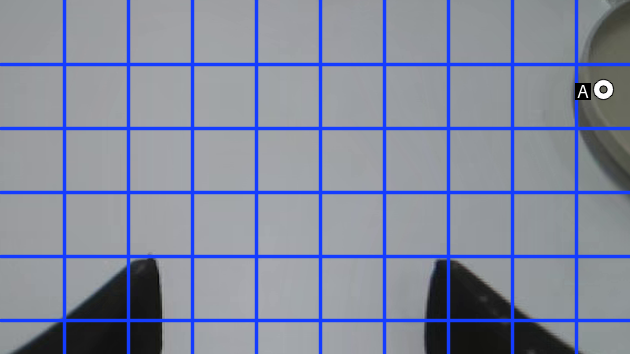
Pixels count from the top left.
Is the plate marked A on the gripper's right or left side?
Right.

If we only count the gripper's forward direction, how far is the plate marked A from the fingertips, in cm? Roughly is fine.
29cm.

